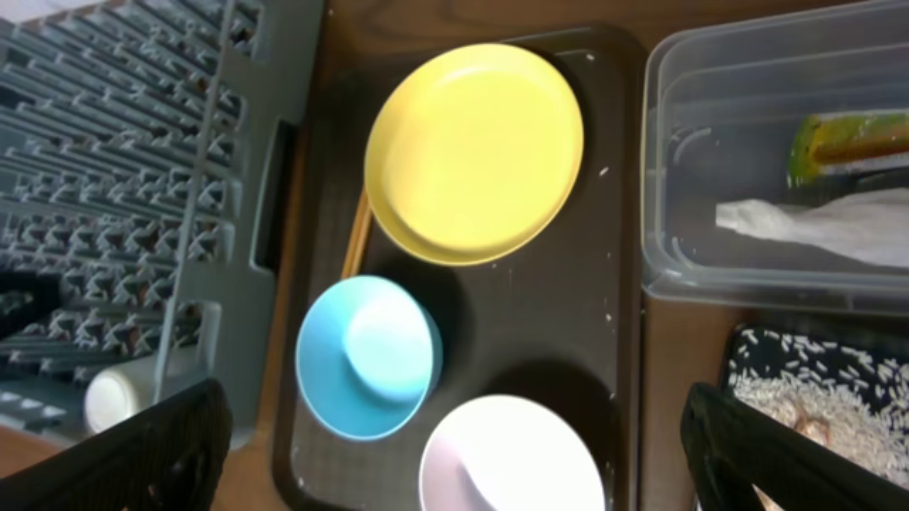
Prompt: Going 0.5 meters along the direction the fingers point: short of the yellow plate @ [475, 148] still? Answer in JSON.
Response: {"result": false}

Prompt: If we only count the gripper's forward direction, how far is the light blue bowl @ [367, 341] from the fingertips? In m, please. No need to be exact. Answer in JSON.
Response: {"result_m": 0.25}

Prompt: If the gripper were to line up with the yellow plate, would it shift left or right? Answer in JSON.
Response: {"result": "right"}

